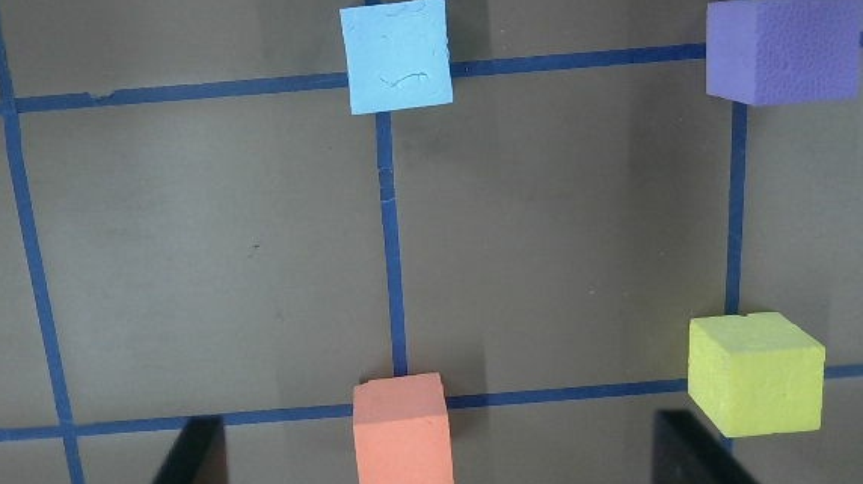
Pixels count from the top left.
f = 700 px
### Tell me how far the end effector's fingertips are from the block near x=402, y=431. (Unit: cm) Digits only.
31

